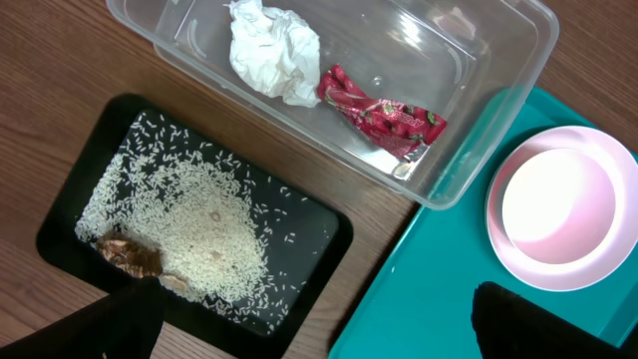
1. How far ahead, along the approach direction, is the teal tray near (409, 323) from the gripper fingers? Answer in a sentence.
Only counting the approach direction, the teal tray near (409, 323) is forward of the fingertip plane by 19.6 cm.
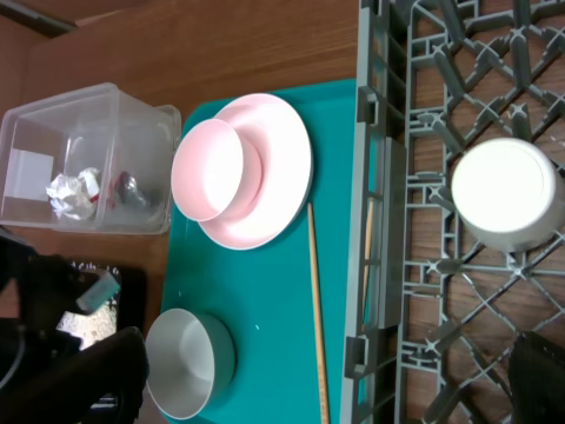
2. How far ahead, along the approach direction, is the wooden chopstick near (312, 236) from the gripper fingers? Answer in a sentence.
Only counting the approach direction, the wooden chopstick near (312, 236) is forward of the fingertip plane by 29.0 cm.
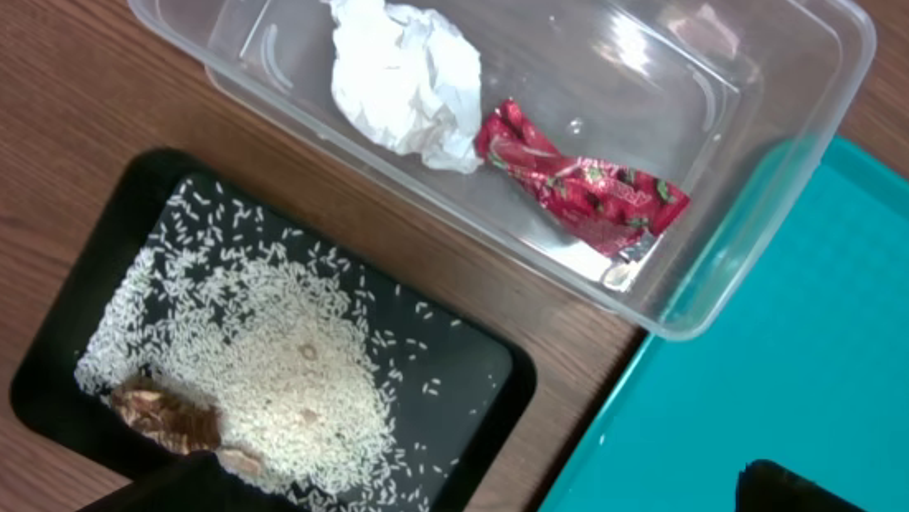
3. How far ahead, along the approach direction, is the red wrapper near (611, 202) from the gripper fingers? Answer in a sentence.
Only counting the approach direction, the red wrapper near (611, 202) is forward of the fingertip plane by 22.9 cm.
